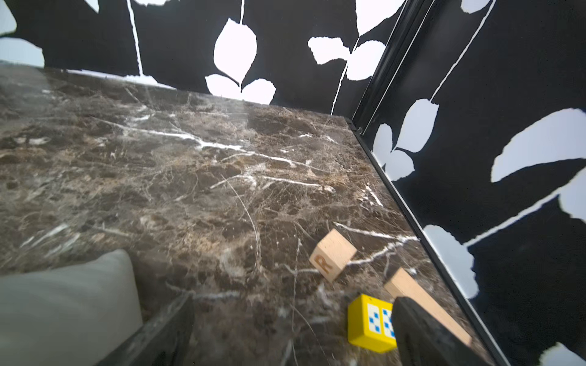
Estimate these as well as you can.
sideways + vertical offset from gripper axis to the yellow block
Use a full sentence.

The alignment correction needed for the yellow block in the end effector's frame is 61 mm to the right and 72 mm down.

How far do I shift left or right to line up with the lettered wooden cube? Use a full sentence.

The left/right displacement of the lettered wooden cube relative to the tool tip is 39 mm to the right.

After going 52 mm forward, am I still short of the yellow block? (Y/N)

N.

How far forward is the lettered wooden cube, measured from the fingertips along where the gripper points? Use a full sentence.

Ignoring sideways offset, the lettered wooden cube is ahead of the fingertips along the gripper's axis by 82 mm.

